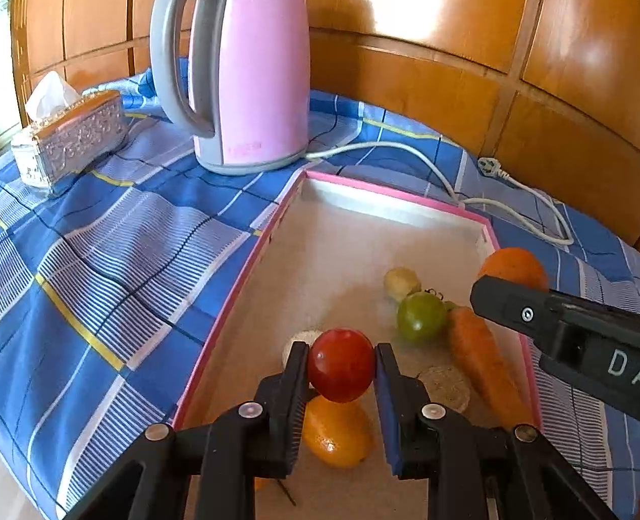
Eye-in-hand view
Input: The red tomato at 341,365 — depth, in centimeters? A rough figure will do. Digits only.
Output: 10
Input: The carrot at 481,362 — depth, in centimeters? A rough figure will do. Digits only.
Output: 16
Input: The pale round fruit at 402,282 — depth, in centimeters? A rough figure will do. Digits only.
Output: 21
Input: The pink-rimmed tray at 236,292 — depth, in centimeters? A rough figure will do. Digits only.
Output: 18
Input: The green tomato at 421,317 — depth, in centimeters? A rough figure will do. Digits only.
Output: 18
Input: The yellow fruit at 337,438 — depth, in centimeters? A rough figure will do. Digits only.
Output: 12
